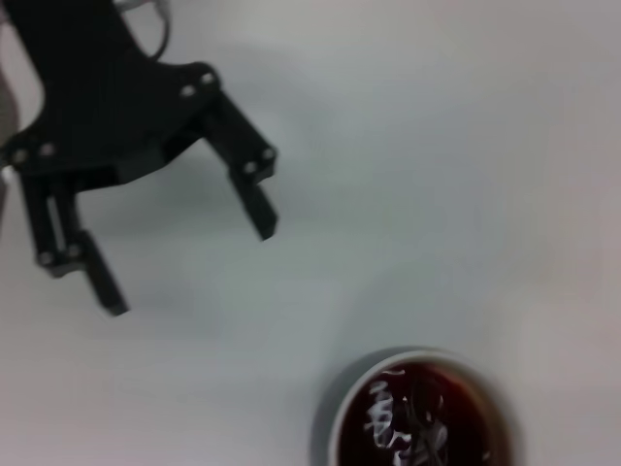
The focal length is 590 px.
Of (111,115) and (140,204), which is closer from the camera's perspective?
(111,115)

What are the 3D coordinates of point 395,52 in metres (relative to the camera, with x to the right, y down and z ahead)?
(0.051, -0.118, 0.383)

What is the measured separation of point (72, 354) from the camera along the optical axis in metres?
0.32

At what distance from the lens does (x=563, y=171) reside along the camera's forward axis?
0.36m

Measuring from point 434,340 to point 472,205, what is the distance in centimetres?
8.5

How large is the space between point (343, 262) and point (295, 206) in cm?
4.5

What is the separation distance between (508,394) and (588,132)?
17.1 cm

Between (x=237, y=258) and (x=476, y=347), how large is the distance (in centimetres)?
14.4

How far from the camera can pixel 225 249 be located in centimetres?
34.1

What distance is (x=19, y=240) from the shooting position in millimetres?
339

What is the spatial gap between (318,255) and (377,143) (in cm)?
8.1

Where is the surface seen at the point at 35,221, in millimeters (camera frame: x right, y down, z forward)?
(-116, -5, 244)

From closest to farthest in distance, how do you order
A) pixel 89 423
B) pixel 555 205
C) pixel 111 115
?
1. pixel 111 115
2. pixel 89 423
3. pixel 555 205

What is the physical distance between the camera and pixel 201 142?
360 mm

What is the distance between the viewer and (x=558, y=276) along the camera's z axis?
342 millimetres

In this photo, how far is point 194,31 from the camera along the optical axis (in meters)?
0.38

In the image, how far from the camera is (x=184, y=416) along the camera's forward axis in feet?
1.02

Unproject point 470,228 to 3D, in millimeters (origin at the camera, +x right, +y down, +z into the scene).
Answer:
(91, -3, 349)

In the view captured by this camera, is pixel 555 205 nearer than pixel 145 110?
No

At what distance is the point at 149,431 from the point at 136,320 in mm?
59

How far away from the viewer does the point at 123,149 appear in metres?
0.24

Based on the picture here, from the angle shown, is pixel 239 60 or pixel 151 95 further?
pixel 239 60

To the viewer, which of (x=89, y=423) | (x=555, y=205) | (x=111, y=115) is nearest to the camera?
(x=111, y=115)
